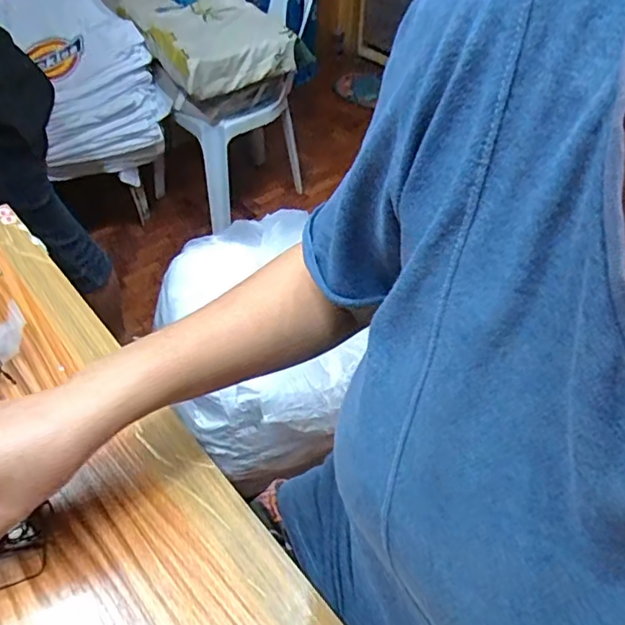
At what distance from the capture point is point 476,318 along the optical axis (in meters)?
0.202

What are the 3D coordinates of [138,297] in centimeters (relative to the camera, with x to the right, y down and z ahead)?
(-56.7, -5.0, 178.2)

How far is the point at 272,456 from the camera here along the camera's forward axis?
1.112m

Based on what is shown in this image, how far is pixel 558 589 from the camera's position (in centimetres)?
19.1

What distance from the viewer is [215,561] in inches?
14.02

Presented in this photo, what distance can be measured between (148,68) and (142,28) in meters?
0.127

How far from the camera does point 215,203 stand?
6.262 feet

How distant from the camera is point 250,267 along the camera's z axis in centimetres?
118.3

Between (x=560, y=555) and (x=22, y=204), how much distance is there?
1.131 m

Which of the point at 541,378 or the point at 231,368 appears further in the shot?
the point at 231,368

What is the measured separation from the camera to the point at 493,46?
0.184 m

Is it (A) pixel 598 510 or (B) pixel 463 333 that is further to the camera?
(B) pixel 463 333

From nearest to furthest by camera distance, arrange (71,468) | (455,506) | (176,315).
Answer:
1. (455,506)
2. (71,468)
3. (176,315)

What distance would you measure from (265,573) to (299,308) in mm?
176

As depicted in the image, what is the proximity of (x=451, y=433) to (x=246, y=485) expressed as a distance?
40.88 inches

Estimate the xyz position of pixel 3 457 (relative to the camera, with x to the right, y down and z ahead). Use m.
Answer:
(-0.168, 0.079, 0.299)

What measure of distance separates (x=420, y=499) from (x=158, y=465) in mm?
235

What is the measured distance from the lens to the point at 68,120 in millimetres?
1559

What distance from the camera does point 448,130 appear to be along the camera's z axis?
0.205m

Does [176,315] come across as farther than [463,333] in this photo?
Yes

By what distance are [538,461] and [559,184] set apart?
0.319 ft

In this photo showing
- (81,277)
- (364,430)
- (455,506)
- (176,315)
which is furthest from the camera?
(81,277)

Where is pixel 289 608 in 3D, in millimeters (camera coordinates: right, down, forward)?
(-14, 182, 338)
